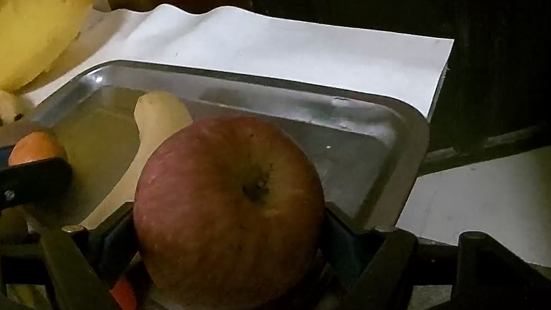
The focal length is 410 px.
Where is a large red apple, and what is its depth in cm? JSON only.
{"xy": [229, 204], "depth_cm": 10.7}
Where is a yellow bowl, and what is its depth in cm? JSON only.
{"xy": [16, 31], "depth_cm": 32.9}
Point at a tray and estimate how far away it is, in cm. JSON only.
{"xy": [363, 143], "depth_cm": 20.6}
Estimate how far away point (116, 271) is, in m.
0.106
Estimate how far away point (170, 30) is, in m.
0.412
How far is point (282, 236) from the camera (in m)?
0.109
